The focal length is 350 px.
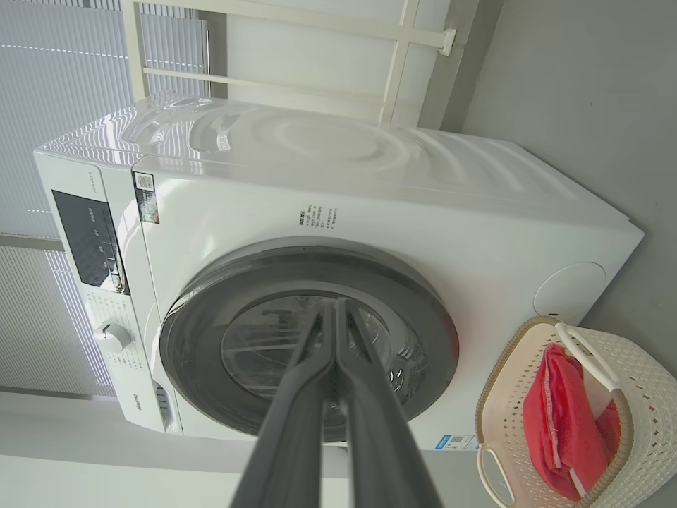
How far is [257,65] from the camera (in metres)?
1.278

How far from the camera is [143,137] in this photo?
1.685 ft

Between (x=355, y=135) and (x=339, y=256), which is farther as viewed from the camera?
(x=355, y=135)

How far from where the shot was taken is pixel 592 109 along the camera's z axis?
66.4 centimetres

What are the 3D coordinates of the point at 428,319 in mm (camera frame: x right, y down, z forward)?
(127, 94, 497)

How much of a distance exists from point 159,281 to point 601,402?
2.003 feet

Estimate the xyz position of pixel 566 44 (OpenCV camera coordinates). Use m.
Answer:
(0.467, -0.430, 0.750)

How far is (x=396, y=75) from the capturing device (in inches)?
48.80

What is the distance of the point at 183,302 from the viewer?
45.7 centimetres

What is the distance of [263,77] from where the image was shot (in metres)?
1.298

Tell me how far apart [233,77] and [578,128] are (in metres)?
1.115

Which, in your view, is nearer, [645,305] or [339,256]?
[339,256]

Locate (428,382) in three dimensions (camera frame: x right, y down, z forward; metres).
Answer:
(0.151, 0.219, 0.580)

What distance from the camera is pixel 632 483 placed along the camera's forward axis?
13.75 inches

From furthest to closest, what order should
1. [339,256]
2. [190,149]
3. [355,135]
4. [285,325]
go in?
1. [355,135]
2. [285,325]
3. [190,149]
4. [339,256]

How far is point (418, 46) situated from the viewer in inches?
49.35

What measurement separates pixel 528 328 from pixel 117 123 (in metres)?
0.723

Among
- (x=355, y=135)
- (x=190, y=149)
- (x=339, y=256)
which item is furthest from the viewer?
(x=355, y=135)

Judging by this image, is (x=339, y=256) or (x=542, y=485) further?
(x=542, y=485)

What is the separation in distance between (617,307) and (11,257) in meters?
2.176

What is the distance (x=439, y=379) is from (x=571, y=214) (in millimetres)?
315

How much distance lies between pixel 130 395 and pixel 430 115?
1.229 metres

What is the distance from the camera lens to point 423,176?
20.61 inches
